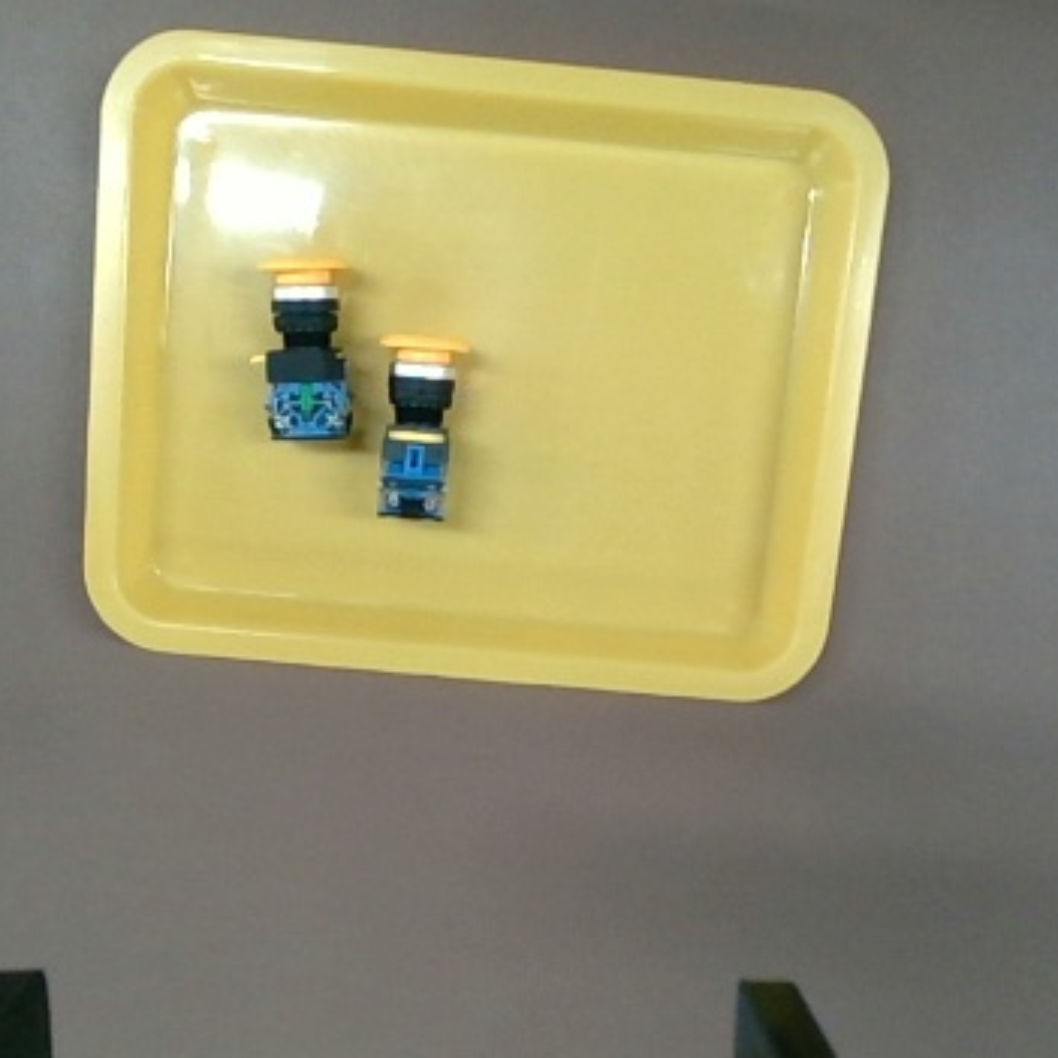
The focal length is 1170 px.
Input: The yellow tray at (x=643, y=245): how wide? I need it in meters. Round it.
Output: ~0.33 m
